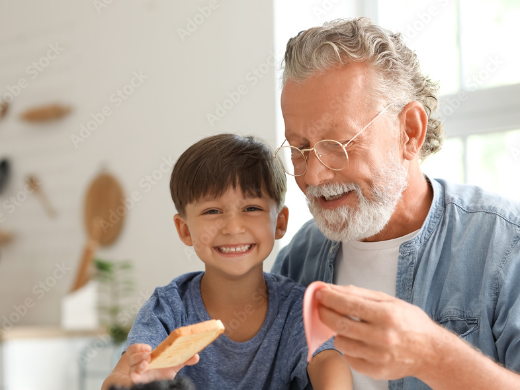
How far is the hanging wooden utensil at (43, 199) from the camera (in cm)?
394.1
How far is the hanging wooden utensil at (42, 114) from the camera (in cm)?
389.6
